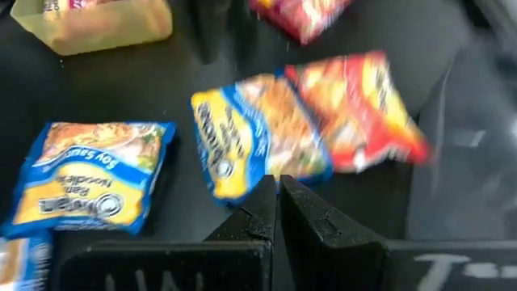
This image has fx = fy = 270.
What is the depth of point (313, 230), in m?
0.07
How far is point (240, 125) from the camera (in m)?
0.27
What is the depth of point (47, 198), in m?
0.25
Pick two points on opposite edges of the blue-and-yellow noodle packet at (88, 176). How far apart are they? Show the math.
Real span: about 10.4 cm
Opposite edges: (88, 124), (88, 229)
Span in pixels = 229 - 124 = 105 px
